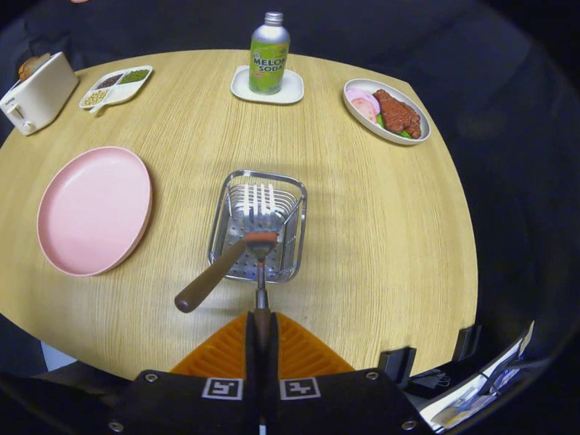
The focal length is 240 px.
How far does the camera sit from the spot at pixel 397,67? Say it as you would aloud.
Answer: Fifty-three centimetres
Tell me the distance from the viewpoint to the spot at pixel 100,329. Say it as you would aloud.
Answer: Nineteen centimetres
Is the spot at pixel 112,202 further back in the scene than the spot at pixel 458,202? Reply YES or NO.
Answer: NO
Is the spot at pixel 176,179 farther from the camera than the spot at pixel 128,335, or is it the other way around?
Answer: The spot at pixel 176,179
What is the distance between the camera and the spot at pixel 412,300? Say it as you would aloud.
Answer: Twenty-eight centimetres
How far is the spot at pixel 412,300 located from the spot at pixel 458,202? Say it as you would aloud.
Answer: Twenty-two centimetres
